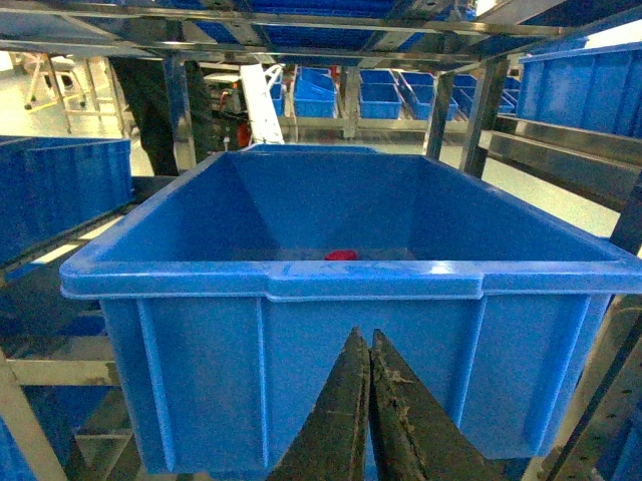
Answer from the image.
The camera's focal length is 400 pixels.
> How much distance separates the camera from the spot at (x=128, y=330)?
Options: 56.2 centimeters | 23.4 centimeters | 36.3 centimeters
23.4 centimeters
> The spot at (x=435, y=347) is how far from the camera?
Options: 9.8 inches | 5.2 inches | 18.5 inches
9.8 inches
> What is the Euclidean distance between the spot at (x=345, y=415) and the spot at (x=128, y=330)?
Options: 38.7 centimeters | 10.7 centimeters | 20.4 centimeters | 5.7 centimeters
20.4 centimeters
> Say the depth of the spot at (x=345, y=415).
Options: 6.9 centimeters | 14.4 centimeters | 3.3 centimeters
6.9 centimeters
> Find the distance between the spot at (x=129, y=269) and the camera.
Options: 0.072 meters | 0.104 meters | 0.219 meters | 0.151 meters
0.219 meters
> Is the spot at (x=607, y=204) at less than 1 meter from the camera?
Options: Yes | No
Yes
